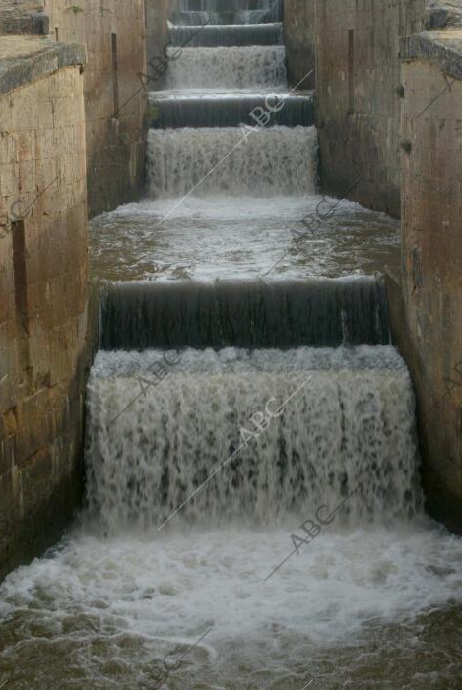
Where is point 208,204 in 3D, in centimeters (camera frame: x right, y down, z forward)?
(-31, -195, 1696)

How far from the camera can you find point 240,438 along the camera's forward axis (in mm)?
10676

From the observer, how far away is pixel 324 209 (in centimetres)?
1666

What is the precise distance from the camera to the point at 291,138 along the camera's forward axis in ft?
57.5

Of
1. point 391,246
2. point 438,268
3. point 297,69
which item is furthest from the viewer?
point 297,69

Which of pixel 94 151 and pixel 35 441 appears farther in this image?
pixel 94 151

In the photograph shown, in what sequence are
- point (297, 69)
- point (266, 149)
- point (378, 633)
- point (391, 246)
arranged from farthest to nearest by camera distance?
point (297, 69), point (266, 149), point (391, 246), point (378, 633)

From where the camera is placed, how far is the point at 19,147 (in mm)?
9834

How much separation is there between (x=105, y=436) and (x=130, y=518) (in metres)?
0.74

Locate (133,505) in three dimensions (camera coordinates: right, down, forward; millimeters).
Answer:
(-844, 1388, 10704)

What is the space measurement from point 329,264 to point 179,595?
4.81 metres

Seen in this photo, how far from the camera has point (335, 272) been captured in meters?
12.5

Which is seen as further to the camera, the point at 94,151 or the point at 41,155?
the point at 94,151

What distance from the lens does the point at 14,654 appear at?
28.1 ft

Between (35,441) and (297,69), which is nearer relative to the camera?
(35,441)

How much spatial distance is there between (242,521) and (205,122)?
850cm

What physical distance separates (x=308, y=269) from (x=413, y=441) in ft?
8.36

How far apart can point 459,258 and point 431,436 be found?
5.40 ft

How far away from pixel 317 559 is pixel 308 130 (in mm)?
9241

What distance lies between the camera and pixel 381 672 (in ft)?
27.1

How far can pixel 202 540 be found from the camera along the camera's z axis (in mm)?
10298

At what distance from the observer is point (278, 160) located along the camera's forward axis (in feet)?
57.1

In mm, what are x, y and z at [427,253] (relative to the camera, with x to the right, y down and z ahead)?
(1718, -803, 10767)
